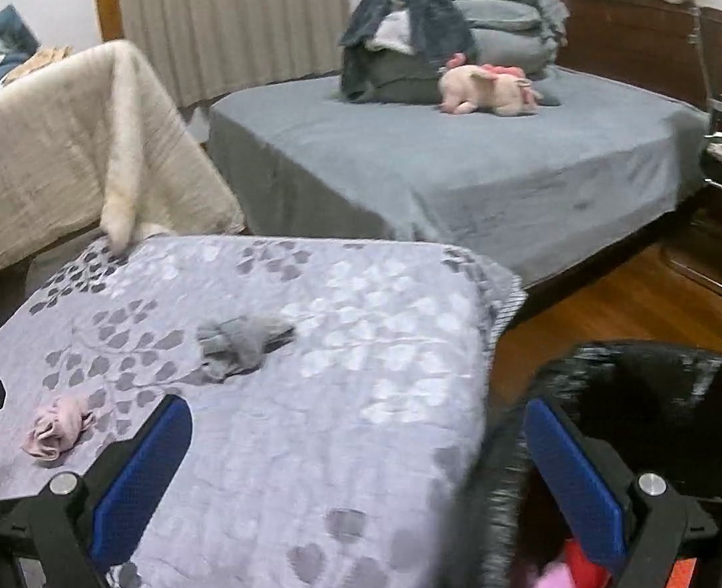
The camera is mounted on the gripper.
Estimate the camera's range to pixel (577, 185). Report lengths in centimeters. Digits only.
86
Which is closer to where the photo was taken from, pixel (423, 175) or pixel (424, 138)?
pixel (423, 175)
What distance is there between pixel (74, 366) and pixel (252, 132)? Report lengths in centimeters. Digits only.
112
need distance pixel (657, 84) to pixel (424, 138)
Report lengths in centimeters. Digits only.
175
